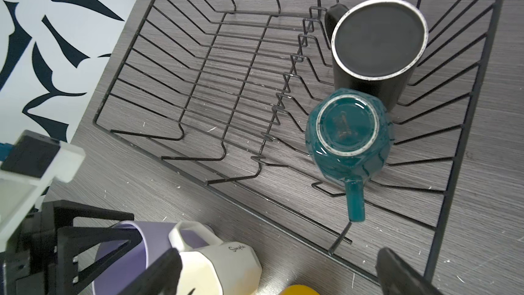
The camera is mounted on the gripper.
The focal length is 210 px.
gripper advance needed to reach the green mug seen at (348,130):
3.3 inches
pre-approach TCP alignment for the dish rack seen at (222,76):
4.6 inches to the left / 0.5 inches up
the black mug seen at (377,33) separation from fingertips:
7.6 inches
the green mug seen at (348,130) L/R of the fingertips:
right
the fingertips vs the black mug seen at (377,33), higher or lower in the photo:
lower
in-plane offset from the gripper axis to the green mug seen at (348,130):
2.0 inches to the right / 0.9 inches up
